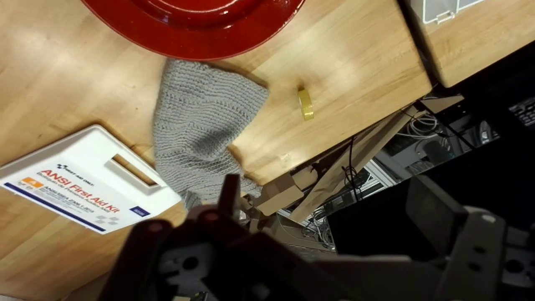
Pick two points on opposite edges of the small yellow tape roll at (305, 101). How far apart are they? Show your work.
Actual span: about 4.4 cm
Edge pixels: (303, 89), (309, 119)
Span in the image = sqrt((309 - 303)^2 + (119 - 89)^2) = 31 px
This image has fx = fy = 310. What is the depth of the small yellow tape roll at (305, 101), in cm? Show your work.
Depth = focal length * actual span / span in the image = 310 * 4.4 / 31 = 44.0 cm
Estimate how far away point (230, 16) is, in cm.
35.9
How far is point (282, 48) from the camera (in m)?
0.407
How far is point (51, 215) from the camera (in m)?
0.605
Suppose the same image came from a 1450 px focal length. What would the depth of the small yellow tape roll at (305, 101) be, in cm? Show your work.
Depth = focal length * actual span / span in the image = 1450 * 4.4 / 31 = 205.8 cm
